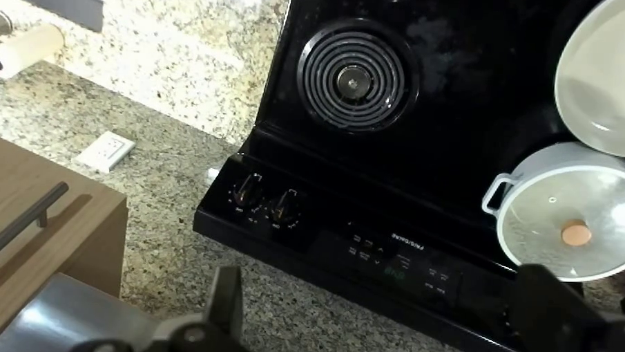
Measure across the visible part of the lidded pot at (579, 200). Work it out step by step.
Real size ≈ 25.3 cm
Edge pixels: (542, 149), (606, 277)
Size in the image = sqrt((606 - 542)^2 + (277 - 149)^2) = 143 px
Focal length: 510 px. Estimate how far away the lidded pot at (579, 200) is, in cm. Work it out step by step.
Depth = focal length * real size / size in the image = 510 * 25.3 / 143 = 90.2 cm
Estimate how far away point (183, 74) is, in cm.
113.3
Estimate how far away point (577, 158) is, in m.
0.85
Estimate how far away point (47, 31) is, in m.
1.14
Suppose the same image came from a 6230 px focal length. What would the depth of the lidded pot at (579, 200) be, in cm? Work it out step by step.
Depth = focal length * real size / size in the image = 6230 * 25.3 / 143 = 1102.2 cm
